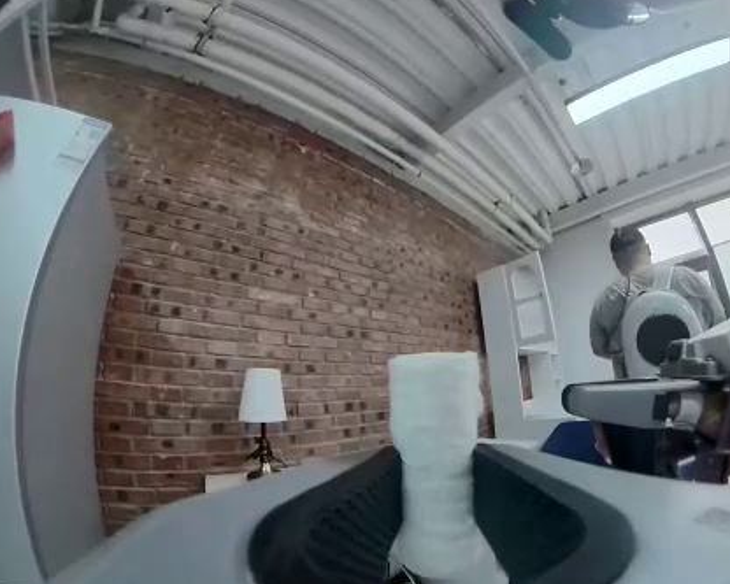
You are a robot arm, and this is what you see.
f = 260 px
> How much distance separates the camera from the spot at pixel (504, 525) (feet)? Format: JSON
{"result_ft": 0.2}
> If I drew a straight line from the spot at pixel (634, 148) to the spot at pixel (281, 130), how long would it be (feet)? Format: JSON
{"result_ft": 9.3}
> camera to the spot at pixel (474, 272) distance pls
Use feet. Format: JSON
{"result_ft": 6.9}
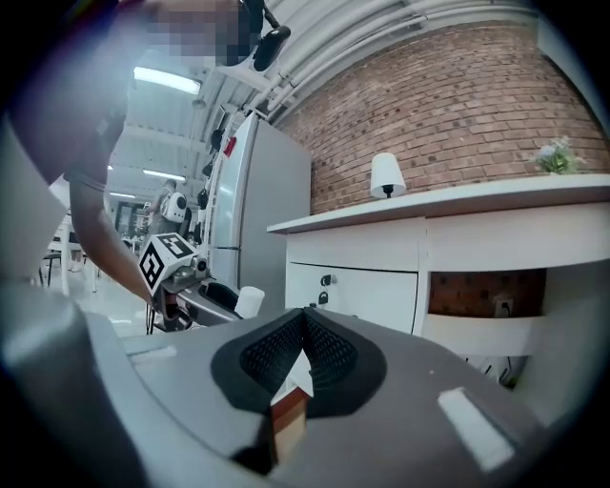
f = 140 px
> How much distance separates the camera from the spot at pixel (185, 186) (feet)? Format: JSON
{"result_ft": 12.2}
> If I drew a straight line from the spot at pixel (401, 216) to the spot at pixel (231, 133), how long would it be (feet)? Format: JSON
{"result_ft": 5.5}
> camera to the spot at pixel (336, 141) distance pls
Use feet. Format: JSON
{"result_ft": 3.2}
